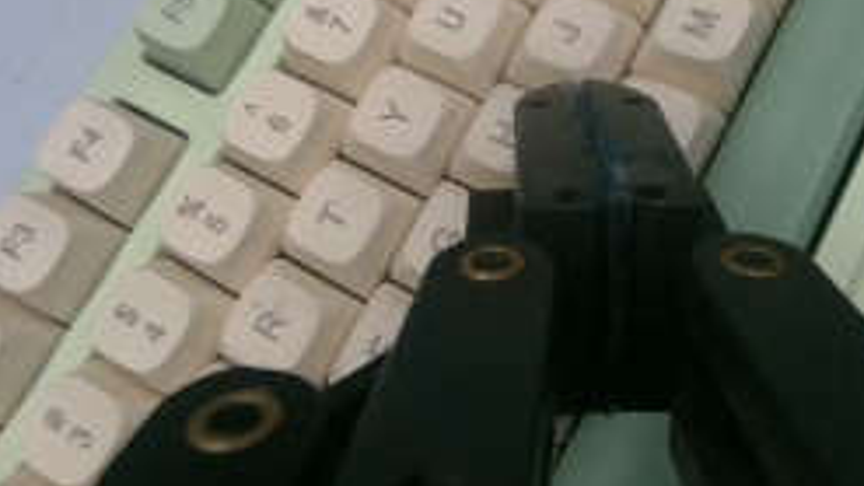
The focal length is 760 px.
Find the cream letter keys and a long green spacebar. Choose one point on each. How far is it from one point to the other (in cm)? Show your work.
Cream letter keys: at (400, 127), depth ~ 14.1 cm
Long green spacebar: at (802, 92), depth ~ 13.2 cm
Offset across the image ~ 7.2 cm
Depth offset = 14.1 - 13.2 = 0.9 cm
Distance = sqrt(offset across the image**2 + depth offset**2) = sqrt(7.2**2 + 0.9**2) = 7.3 cm
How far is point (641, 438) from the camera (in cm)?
10.8
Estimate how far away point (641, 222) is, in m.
0.085
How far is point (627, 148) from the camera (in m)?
0.097
